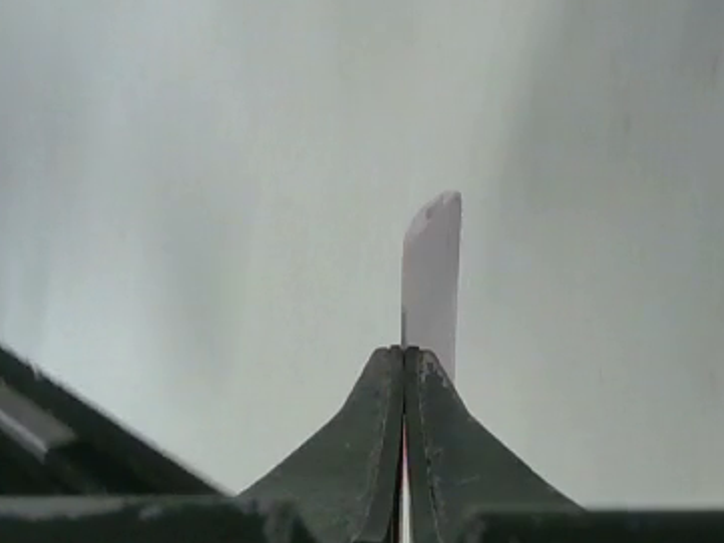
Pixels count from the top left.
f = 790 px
camera-to-point (x=694, y=305) distance - 225 millimetres
camera-to-point (x=386, y=59) distance - 280 millimetres
camera-to-point (x=402, y=293) distance - 285 millimetres
camera-to-point (x=560, y=407) distance - 255 millimetres
